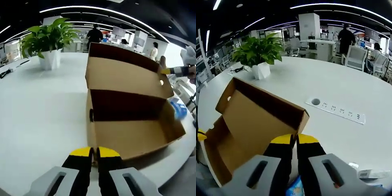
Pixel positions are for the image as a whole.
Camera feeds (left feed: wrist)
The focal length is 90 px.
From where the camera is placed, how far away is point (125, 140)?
19.3 cm

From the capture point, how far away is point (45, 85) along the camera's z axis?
0.33 metres

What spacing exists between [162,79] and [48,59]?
0.60 m

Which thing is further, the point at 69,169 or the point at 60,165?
the point at 60,165

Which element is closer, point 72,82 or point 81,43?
point 72,82

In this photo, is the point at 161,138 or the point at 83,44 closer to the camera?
the point at 161,138

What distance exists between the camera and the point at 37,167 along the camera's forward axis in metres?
0.11

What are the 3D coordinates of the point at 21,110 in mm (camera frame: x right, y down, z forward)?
(-257, 34, 205)

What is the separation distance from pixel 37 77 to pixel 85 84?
265 mm

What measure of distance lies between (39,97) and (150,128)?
402 millimetres

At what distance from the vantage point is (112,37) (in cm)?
271.2

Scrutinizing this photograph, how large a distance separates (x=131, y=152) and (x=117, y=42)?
351.1cm

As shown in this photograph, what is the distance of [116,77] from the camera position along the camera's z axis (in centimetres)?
23.4

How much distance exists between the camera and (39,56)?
0.34 m

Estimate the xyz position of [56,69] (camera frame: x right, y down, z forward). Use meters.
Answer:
(-0.242, -0.177, 0.456)

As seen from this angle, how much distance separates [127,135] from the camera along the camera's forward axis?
205 mm

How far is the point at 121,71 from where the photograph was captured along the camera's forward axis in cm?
25.2
